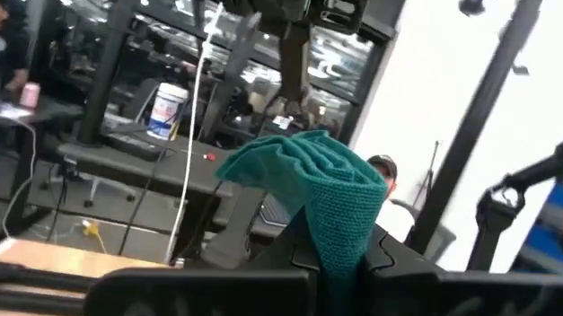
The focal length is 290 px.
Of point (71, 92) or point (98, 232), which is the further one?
point (71, 92)

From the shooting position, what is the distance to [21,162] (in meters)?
1.55

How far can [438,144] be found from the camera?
10.435ft

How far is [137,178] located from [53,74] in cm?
261.9

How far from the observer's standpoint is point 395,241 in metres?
0.07

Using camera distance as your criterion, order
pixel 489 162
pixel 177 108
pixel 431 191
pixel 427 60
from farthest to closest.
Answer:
pixel 427 60 > pixel 489 162 > pixel 177 108 > pixel 431 191

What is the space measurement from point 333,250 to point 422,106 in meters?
3.48

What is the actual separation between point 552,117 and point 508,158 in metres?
0.46

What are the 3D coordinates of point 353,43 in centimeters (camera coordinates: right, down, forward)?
(85.0, -135.1, 341.8)

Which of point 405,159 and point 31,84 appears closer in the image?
point 31,84

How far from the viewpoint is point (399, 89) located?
324.9 cm

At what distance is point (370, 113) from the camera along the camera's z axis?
3384 millimetres

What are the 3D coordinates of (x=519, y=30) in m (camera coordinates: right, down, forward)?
(0.435, -0.232, 0.520)

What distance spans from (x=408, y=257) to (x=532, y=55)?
11.157 ft

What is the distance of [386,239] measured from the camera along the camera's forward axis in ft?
0.23

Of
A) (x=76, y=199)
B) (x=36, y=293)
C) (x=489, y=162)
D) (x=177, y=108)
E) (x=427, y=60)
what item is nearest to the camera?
(x=36, y=293)

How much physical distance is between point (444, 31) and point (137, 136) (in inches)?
126.48

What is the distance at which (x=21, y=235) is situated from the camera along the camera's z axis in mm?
1726

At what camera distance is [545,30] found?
2463mm

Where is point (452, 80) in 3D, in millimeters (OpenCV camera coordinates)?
(1768, -804, 2964)

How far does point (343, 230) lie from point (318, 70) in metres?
3.60

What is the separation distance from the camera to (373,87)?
337.6 centimetres

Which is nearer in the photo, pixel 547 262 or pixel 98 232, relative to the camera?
pixel 98 232
